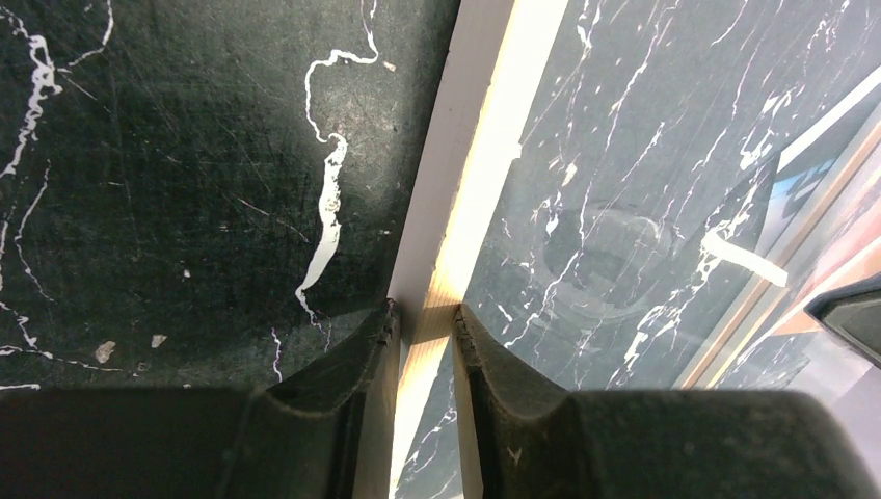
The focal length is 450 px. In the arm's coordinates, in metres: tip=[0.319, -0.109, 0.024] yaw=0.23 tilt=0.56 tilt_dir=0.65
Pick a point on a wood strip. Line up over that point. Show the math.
Wood strip: at (506, 28)
Where the gripper would land: (425, 307)
Error right in the image ~ 0.022 m
Error up in the image ~ 0.082 m
Image right, in the arm's axes = (cos(yaw), sin(yaw)) = (cos(0.23), sin(0.23)) = (0.974, 0.228)
Image up, in the arm's axes = (-sin(yaw), cos(yaw)) = (-0.228, 0.974)
Move = error right * image right + error up * image up = 0.022 * (0.974, 0.228) + 0.082 * (-0.228, 0.974) = (0.003, 0.085) m
Target = tip + move = (0.319, -0.109) + (0.003, 0.085) = (0.322, -0.024) m
Distance to move = sqrt(0.003**2 + 0.085**2) = 0.085 m
Already lined up (within 0.02 m)? 0.085 >= 0.02, so no
